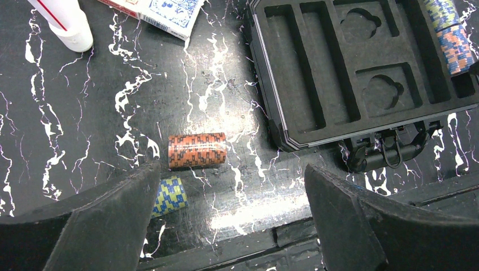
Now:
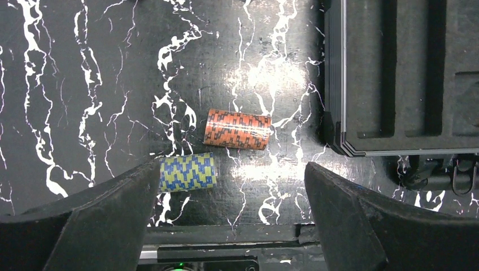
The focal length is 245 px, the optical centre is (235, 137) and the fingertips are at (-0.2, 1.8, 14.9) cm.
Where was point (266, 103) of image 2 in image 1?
[219, 123]
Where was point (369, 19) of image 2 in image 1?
[283, 43]
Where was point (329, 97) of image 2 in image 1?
[269, 109]
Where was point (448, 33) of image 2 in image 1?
[340, 45]
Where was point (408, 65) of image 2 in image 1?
[322, 72]
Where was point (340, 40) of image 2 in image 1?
[264, 60]
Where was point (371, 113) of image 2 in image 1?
[305, 113]
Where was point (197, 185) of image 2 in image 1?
[169, 206]
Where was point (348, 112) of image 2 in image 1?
[285, 113]
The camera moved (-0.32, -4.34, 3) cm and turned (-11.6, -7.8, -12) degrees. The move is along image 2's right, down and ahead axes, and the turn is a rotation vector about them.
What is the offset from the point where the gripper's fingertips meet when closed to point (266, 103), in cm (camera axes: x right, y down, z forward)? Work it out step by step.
Same point in image 1: (219, 123)
Lens distortion: small
Without the rotation = (219, 123) rotated by (11.6, 7.8, 12) degrees = (261, 73)
Parallax in y = 73 − 103 = -30 px
Pixels from centre = 73 − 137 = -64 px
Depth = (focal length × move down − pixels from centre × move ahead) / parallax = (245 × (-4.34) − (-64) × 3) / (-30) = (-1063.3 − (-192)) / (-30) = -871.3 / (-30) = 29.0 cm
Right of the camera = (x − centre x) × depth / focal length = (266 − 235) × 29.0 / 245 = 3.7 cm
Down from the camera = (y − centre y) × depth / focal length = (103 − 137) × 29.0 / 245 = -4.0 cm
From the fingertips = (right, down, depth) − fingertips = (3.7, -4.0, 29.0) − (-0.2, 1.8, 14.9) = (3.9, -5.8, 14.1) cm
Between the fingers? no
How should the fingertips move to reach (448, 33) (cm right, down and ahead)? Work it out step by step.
Same point in image 1: (340, 45)
Lens distortion: small
Without the rotation = (340, 45) rotated by (11.6, 7.8, 12) degrees = (422, 6)
Parallax in y = 6 − 33 = -27 px
Pixels from centre = 6 − 137 = -131 px
Depth = (focal length × move down − pixels from centre × move ahead) / parallax = (245 × (-4.34) − (-131) × 3) / (-27) = (-1063.3 − (-393)) / (-27) = -670.3 / (-27) = 24.8 cm
Right of the camera ≈ 21.9 cm
Down from the camera ≈ -10.7 cm
From the fingertips = (right, down, depth) − fingertips = (21.9, -10.7, 24.8) − (-0.2, 1.8, 14.9) = (22.1, -12.5, 9.9) cm
Between the fingers? no
